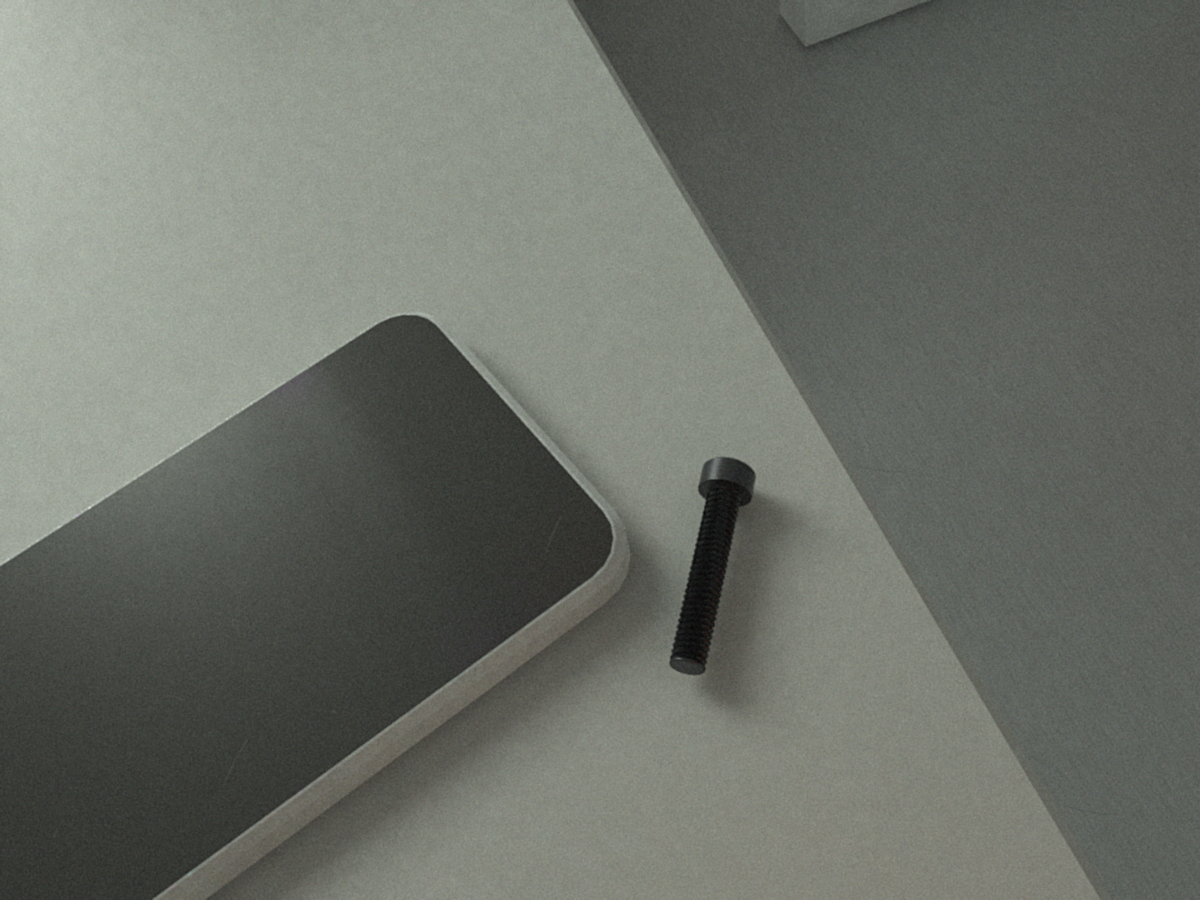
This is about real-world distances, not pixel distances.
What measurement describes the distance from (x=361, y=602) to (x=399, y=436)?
0.108 feet

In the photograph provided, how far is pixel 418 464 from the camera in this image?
0.683ft

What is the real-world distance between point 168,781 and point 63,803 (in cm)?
1.7

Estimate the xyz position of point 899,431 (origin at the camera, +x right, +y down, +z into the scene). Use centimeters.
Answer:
(33.1, -2.0, 129.5)

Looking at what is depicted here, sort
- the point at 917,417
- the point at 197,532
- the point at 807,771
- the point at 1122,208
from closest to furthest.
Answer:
the point at 807,771, the point at 197,532, the point at 917,417, the point at 1122,208

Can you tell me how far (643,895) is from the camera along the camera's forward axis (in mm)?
170

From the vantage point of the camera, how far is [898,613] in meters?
0.19

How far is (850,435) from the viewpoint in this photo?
1.30 meters

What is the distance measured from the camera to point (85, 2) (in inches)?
12.60

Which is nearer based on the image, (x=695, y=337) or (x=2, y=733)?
(x=2, y=733)

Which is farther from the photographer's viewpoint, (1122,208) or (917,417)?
(1122,208)

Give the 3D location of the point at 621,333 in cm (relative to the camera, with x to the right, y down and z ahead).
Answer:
(0.4, -2.3, 22.8)

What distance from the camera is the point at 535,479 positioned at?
202mm

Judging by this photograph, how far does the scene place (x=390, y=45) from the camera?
0.947ft

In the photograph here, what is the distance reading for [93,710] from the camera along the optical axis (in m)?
0.19

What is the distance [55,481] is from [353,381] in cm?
6.4

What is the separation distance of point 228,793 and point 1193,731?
43.13 inches
